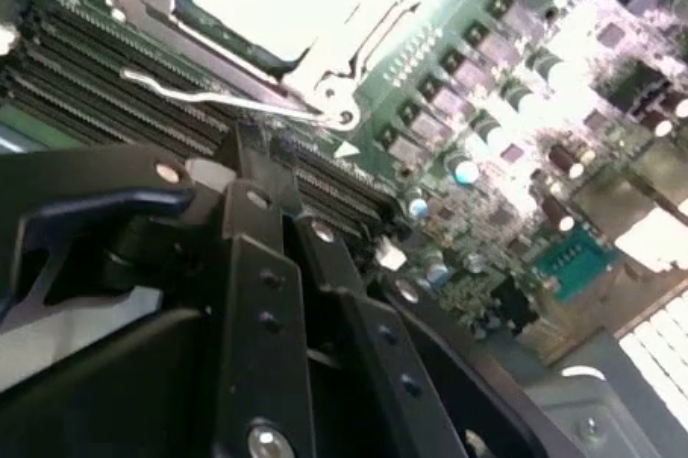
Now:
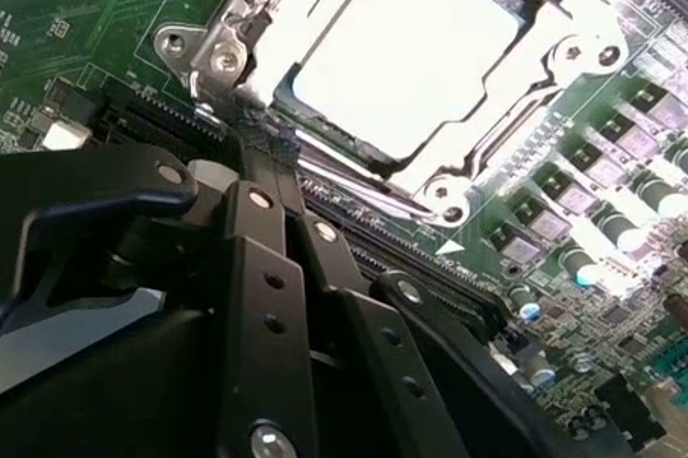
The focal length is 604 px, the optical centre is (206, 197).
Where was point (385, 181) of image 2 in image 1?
[280, 83]
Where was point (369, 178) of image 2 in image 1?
[265, 81]
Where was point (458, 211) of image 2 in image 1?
[350, 115]
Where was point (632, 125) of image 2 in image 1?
[488, 32]
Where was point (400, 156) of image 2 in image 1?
[290, 59]
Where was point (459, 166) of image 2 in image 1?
[346, 71]
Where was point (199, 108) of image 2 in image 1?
[114, 16]
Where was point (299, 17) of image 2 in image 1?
out of view
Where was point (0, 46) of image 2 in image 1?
out of view
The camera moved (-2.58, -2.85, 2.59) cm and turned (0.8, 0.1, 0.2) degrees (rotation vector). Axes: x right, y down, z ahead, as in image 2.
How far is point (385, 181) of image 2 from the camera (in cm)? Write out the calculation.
In image 1: (280, 83)
Lens distortion: small
With the camera's turn undone = (280, 83) rotated by (-0.8, -0.1, -0.2) degrees = (278, 91)
Disparity in x = 278 − 385 = -107 px
Pixels from centre = 278 − 206 = 72 px
Depth = (focal length × move right − pixels from centre × move ahead) / disparity = (604 × (-2.58) − 72 × 2.59) / (-107) = (-1558.32 − 186.48) / (-107) = -1744.8 / (-107) = 16.3 cm
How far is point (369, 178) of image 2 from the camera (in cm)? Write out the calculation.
In image 1: (265, 81)
Lens distortion: small
With the camera's turn undone = (265, 81) rotated by (-0.8, -0.1, -0.2) degrees = (263, 90)
Disparity in x = 263 − 369 = -106 px
Pixels from centre = 263 − 206 = 57 px
Depth = (focal length × move right − pixels from centre × move ahead) / disparity = (604 × (-2.58) − 57 × 2.59) / (-106) = (-1558.32 − 147.63) / (-106) = -1705.95 / (-106) = 16.1 cm
